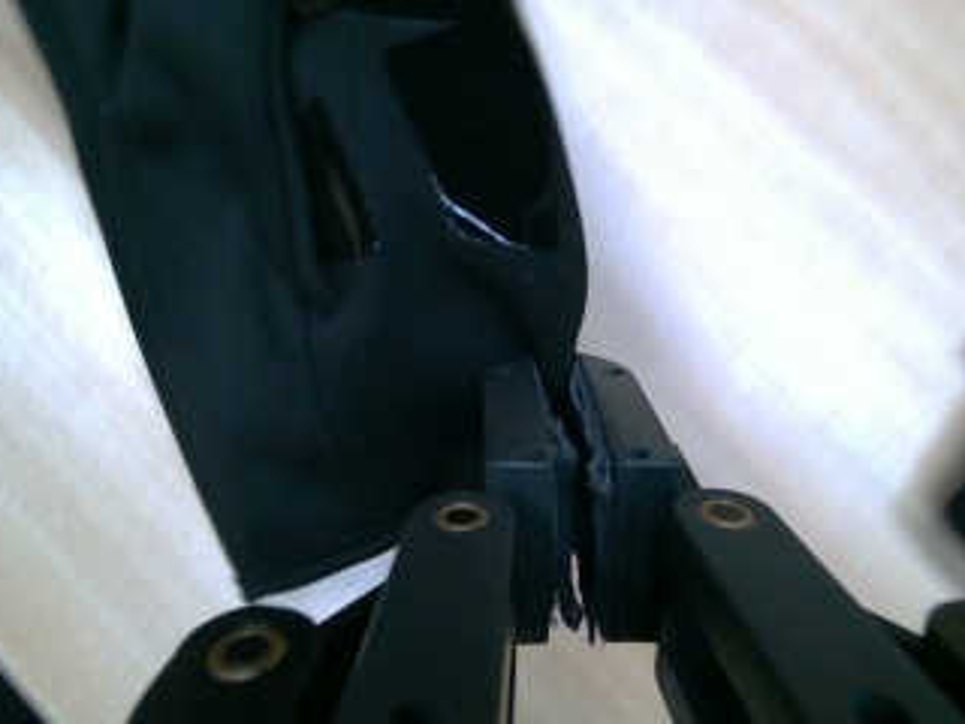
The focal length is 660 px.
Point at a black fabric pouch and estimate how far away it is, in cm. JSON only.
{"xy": [318, 143], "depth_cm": 12.0}
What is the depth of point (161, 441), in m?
0.145
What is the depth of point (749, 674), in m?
0.053
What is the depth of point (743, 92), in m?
0.160
